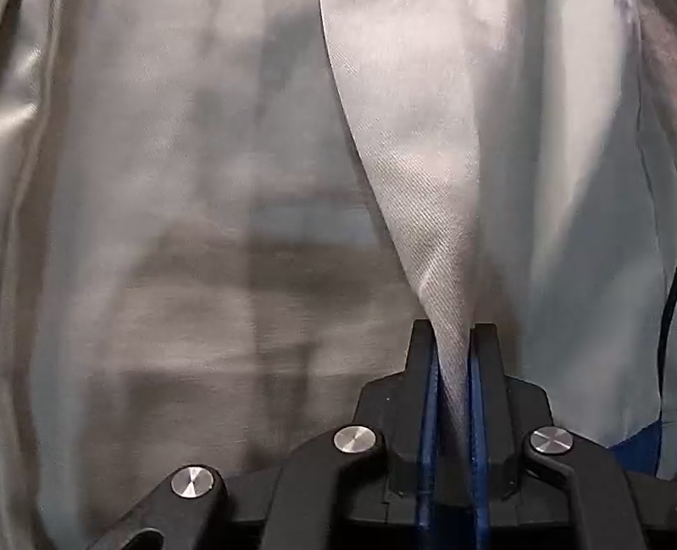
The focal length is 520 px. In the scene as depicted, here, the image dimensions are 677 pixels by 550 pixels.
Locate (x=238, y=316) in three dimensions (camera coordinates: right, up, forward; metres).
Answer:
(-0.025, -0.011, 0.129)

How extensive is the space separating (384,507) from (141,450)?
2.41 inches

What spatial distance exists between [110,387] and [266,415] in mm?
38

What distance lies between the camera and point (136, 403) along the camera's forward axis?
0.113m

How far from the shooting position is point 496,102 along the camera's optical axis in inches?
6.55

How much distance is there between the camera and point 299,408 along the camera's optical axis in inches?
5.05

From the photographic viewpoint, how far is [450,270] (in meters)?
0.139

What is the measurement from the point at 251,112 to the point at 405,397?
9.3 centimetres

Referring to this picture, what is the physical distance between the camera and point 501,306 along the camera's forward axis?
14.7 centimetres

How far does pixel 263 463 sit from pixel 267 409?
0.013m

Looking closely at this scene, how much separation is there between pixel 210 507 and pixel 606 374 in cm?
14.6

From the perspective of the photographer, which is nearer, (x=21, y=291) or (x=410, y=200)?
(x=21, y=291)

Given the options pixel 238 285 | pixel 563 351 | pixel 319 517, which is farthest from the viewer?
pixel 563 351

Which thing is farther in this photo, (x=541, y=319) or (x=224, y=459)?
(x=541, y=319)

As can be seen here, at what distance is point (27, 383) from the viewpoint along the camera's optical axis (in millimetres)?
103

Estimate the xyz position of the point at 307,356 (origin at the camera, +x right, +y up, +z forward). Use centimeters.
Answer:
(-0.8, -2.1, 13.4)

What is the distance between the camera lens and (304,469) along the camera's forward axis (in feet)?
0.268

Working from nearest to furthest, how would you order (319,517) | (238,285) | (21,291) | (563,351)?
(319,517) < (21,291) < (238,285) < (563,351)

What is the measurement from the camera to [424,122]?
6.20 inches

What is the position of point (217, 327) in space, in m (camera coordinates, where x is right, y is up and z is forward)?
(-0.030, -0.013, 0.126)

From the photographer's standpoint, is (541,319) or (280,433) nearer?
(280,433)

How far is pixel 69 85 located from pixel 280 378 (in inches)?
3.84

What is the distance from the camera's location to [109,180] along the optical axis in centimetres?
12.6
